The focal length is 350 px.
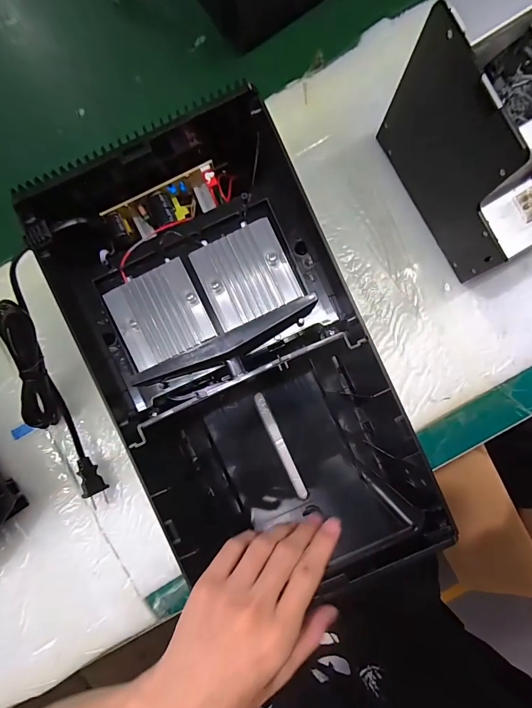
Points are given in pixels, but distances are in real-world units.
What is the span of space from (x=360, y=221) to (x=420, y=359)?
0.529ft

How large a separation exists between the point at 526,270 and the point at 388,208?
0.16 m

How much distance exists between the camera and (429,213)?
1.249 ft

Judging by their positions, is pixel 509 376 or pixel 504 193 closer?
pixel 504 193

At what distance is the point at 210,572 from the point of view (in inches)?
8.81

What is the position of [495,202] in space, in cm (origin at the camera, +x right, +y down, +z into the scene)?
(19.5, -12.6, 31.2)

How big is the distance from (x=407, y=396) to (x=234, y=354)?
8.22 inches

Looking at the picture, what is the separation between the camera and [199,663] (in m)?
0.19

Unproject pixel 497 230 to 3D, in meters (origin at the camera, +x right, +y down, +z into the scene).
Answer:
(0.200, -0.104, 0.313)

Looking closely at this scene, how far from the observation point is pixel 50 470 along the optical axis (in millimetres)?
376

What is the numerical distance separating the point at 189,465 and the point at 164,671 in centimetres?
17.1

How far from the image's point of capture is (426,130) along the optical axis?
0.33 m

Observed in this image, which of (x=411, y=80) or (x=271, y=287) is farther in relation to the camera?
(x=411, y=80)

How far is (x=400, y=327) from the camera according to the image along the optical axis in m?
0.38

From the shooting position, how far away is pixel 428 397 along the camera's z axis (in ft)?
1.22

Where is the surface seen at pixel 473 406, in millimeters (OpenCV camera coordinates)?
(227, 60, 379)

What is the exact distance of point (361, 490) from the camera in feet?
1.16

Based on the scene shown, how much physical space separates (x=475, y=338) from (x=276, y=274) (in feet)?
0.78

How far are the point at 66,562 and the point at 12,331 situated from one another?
10.37 inches

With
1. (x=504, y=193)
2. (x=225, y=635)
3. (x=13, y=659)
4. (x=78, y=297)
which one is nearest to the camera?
(x=225, y=635)

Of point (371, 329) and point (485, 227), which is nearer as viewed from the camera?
point (485, 227)

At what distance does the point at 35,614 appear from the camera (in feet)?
1.19

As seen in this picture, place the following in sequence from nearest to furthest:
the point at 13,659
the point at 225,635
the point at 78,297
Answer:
the point at 225,635
the point at 78,297
the point at 13,659
